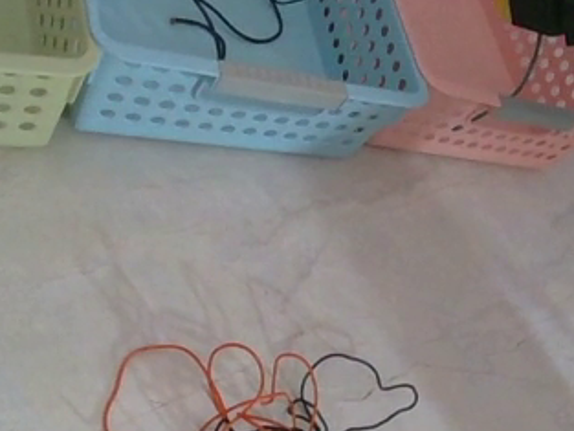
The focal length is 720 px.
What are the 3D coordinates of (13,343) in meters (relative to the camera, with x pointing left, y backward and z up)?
(0.130, -0.342, -0.061)

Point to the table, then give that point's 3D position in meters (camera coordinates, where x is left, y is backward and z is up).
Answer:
(556, 365), at (-0.192, -0.503, -0.107)

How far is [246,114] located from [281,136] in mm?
39

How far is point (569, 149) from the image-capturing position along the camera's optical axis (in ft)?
1.906

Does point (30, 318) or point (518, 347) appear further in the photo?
point (518, 347)

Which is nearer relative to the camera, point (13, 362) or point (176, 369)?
point (13, 362)

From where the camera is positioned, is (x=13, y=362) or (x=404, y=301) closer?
(x=13, y=362)

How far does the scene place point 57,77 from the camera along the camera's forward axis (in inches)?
13.63

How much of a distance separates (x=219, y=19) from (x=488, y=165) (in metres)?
0.241

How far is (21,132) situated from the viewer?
381 millimetres

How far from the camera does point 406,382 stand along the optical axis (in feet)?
1.429

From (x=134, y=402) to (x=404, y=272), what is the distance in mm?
207

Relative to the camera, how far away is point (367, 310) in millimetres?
450

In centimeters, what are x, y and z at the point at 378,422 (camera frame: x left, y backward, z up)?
(-5.3, -41.1, -12.1)

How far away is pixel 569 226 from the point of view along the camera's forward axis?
59.2cm

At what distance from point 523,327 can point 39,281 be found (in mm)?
330

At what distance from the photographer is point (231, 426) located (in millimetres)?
369

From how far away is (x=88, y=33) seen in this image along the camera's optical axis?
34.9 cm
